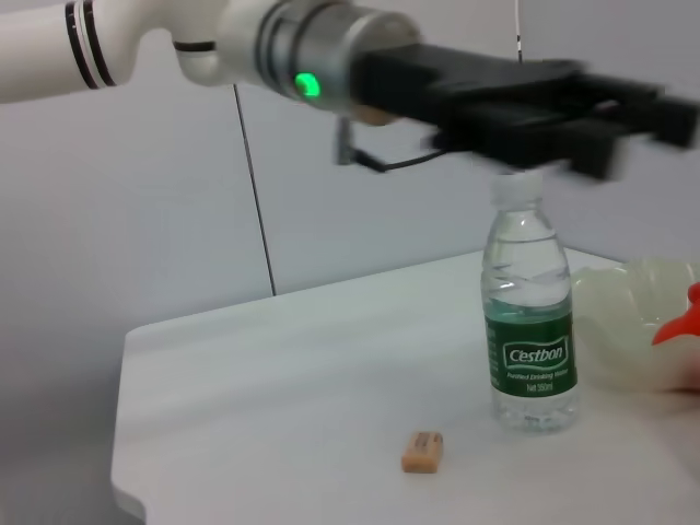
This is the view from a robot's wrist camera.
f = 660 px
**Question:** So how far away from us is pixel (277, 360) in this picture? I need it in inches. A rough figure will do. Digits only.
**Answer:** 26

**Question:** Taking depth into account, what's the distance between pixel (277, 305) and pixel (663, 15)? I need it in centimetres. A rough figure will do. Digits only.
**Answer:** 54

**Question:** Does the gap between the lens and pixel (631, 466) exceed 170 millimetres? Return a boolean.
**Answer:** true

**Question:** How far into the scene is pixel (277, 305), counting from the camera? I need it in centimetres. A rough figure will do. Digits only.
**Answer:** 85

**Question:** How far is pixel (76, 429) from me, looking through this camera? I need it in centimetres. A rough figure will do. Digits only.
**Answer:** 86

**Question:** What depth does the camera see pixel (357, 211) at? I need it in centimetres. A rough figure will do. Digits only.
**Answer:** 92

